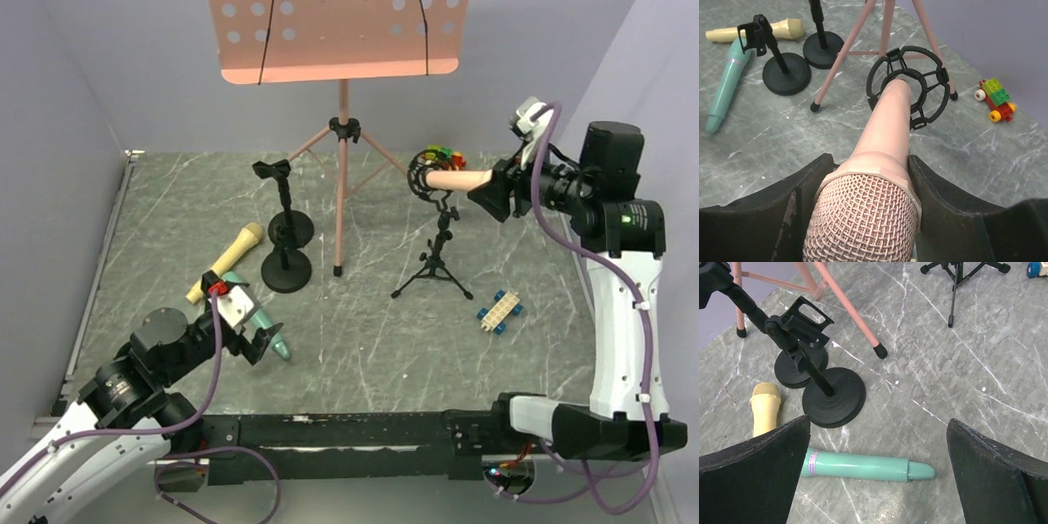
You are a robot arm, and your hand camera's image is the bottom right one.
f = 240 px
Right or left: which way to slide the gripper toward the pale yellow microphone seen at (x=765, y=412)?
left
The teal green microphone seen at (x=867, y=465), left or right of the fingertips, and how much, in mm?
left by 23
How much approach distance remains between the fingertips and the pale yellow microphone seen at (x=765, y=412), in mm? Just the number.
143
